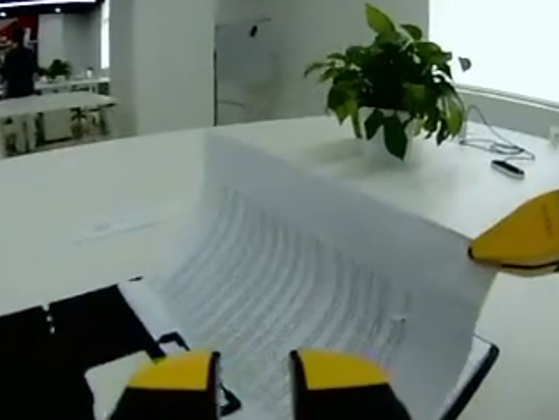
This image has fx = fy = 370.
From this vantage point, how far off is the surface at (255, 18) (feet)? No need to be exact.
11

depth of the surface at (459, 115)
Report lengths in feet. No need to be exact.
3

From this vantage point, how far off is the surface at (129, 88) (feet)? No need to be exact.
8

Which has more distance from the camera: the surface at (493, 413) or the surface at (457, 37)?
surface at (457, 37)

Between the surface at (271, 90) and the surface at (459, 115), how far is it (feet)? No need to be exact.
9

